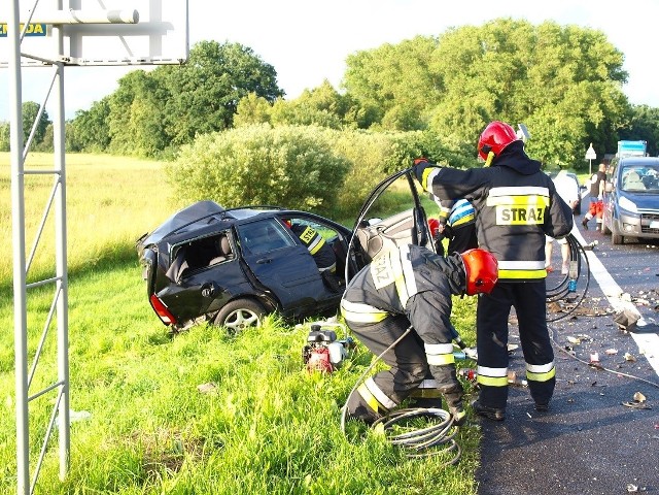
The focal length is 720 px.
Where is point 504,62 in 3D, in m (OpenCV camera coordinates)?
(16.29, -17.25, 67.25)

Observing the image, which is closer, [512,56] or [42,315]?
[42,315]

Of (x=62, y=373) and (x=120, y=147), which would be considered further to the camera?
(x=120, y=147)

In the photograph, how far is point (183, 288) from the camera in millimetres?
7621

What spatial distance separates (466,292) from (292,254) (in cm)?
381

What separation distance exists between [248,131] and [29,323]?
391 inches

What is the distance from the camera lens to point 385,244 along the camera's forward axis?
726cm

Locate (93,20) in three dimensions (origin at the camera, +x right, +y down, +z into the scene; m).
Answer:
(-1.23, -1.18, 3.76)

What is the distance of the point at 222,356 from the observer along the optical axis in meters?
6.64

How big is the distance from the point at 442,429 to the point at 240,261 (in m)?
3.77

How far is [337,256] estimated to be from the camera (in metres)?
8.52

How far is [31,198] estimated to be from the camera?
21.1 metres

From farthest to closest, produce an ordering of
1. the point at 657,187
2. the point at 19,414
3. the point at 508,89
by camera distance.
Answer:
the point at 508,89, the point at 657,187, the point at 19,414

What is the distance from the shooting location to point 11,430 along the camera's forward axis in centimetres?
554

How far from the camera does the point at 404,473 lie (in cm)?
421

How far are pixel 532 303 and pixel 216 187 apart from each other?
1314cm

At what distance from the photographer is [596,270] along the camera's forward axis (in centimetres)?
1202

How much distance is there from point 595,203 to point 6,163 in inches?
944

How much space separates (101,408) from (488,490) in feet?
10.4

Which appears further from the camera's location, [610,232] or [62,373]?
[610,232]

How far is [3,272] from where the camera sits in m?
12.1

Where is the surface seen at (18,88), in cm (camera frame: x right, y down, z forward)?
(-144, -74, 333)

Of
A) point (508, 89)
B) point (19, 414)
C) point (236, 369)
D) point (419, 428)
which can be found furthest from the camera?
point (508, 89)
